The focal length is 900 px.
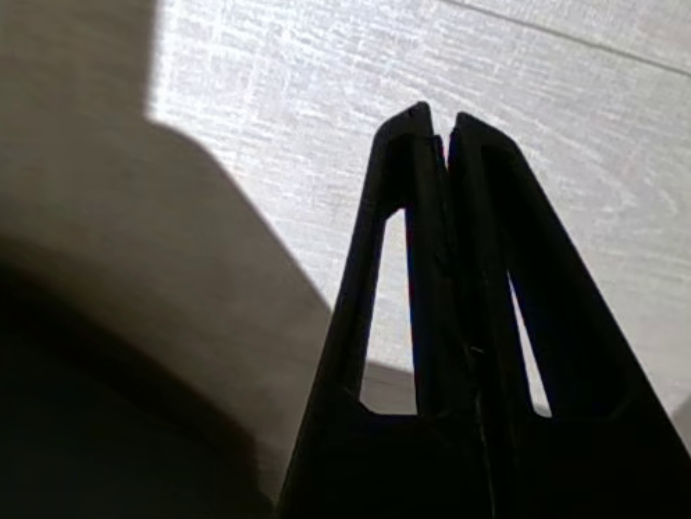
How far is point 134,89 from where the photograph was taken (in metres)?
0.328

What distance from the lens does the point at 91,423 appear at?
378 mm

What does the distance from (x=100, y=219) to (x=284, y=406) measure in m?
0.130

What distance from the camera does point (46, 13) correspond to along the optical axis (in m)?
0.312

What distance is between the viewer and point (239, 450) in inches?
18.40

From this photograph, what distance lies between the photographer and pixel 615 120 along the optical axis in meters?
0.306

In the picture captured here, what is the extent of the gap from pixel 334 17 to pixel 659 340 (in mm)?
192

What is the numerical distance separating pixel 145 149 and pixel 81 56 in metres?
0.044

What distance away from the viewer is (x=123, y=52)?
31.9 centimetres

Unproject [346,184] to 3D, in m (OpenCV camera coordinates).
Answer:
(0.001, -0.030, 0.345)

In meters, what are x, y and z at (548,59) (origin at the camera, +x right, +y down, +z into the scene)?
(0.068, -0.068, 0.294)

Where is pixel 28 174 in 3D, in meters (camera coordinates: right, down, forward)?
(-0.128, -0.035, 0.365)

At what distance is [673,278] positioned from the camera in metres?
0.350

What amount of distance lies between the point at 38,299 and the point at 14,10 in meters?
0.148

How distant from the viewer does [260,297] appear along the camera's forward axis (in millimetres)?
392

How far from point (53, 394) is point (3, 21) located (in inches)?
5.95

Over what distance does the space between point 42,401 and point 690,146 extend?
0.880 ft

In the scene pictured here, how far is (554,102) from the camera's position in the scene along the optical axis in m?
0.305
